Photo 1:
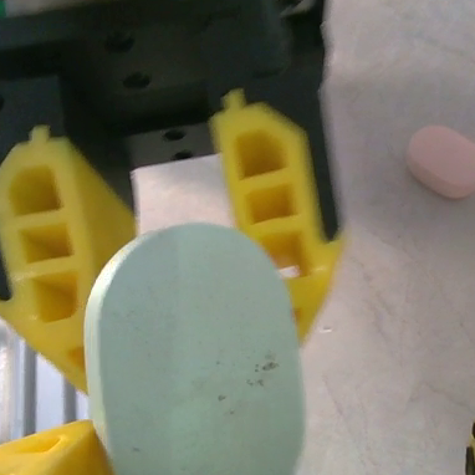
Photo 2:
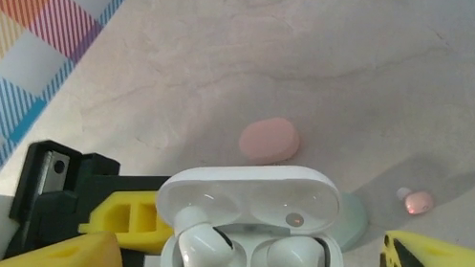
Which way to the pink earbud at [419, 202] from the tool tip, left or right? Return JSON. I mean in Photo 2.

{"value": "right"}

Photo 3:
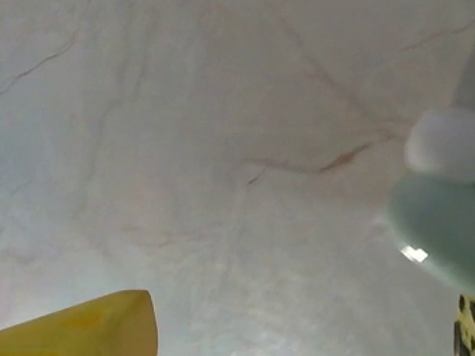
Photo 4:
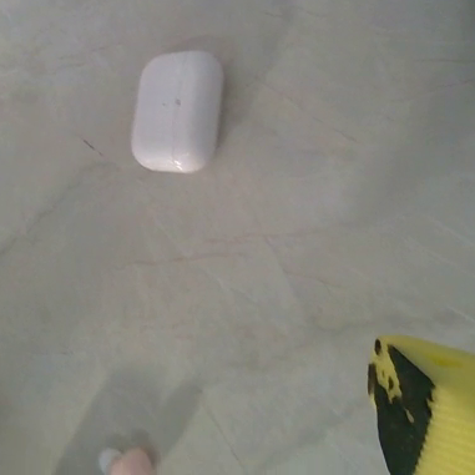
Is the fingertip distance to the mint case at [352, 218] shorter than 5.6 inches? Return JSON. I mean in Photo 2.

{"value": false}

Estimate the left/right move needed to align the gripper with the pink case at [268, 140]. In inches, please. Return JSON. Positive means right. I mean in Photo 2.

{"right_in": 0.9}

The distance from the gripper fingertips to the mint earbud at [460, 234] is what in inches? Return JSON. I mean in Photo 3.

{"value_in": 1.3}

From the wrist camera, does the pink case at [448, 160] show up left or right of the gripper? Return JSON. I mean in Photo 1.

{"value": "right"}

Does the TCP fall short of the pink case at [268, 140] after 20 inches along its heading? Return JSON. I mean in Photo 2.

{"value": false}

